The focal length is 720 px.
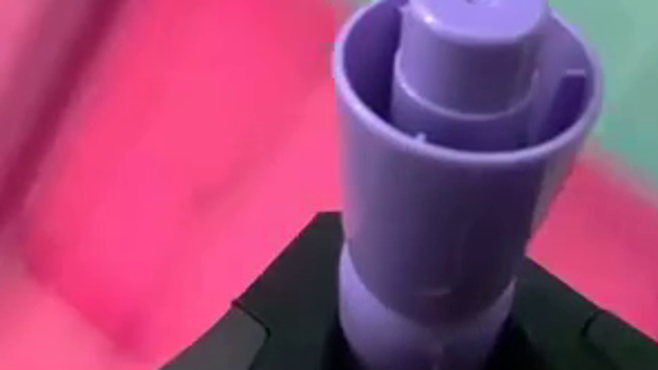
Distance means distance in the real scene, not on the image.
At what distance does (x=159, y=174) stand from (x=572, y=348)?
243 mm

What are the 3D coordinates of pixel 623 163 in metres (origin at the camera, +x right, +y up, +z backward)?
(0.095, 0.007, -0.231)

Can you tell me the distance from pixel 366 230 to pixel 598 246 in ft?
0.638

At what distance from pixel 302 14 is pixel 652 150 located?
13.1 centimetres

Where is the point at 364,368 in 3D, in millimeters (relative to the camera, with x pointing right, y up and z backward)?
(4, -19, -76)

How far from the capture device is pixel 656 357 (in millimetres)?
67

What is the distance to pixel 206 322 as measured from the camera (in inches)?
11.36

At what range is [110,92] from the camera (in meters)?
0.292

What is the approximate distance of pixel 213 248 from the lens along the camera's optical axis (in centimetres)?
28.6

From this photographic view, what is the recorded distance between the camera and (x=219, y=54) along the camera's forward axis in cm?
28.0

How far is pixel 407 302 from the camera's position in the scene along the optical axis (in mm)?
65

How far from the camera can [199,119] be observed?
28.5 centimetres

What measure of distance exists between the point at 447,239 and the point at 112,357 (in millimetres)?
272

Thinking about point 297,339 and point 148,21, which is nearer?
point 297,339

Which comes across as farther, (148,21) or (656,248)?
(148,21)

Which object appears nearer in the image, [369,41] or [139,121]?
[369,41]

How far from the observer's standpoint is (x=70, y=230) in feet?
1.009
